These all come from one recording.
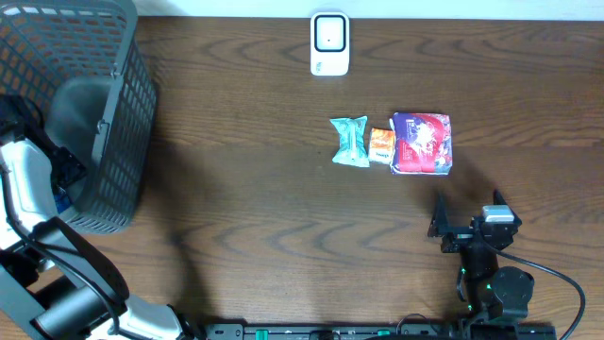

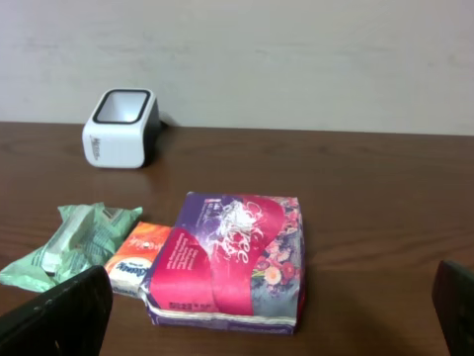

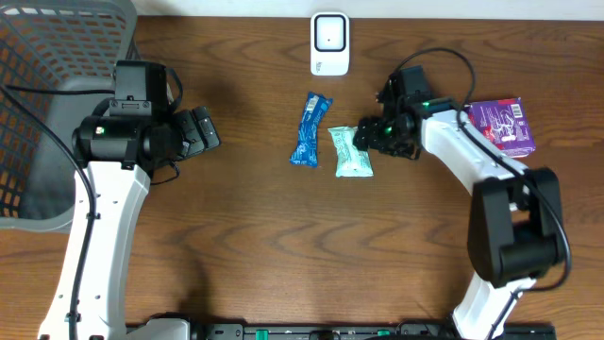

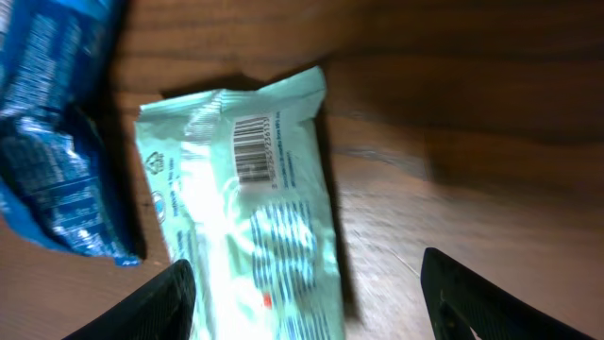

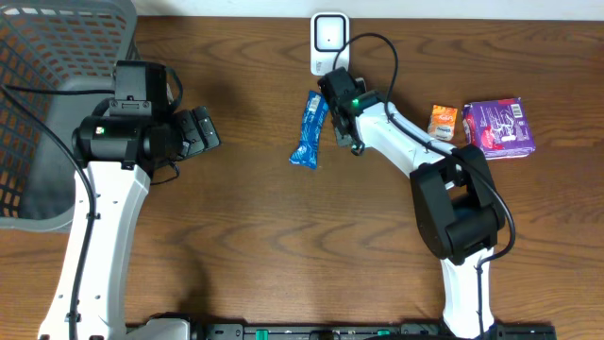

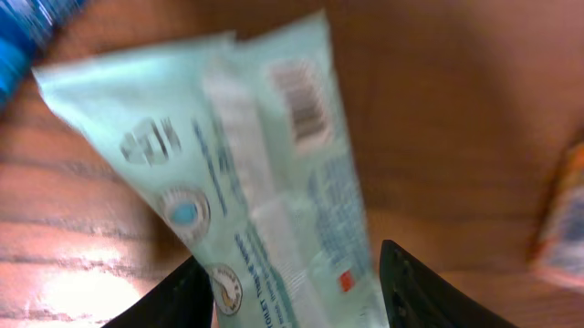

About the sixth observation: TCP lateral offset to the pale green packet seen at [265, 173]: Left 0.9 cm
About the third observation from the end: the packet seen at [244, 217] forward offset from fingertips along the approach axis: 2.2 cm
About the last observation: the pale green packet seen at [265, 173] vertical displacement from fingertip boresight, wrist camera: Up 2.3 cm
